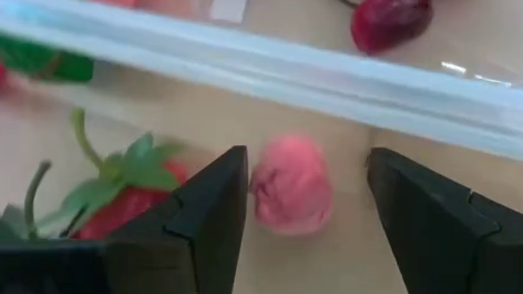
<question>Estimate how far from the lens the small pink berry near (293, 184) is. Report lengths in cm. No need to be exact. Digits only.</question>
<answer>11</answer>
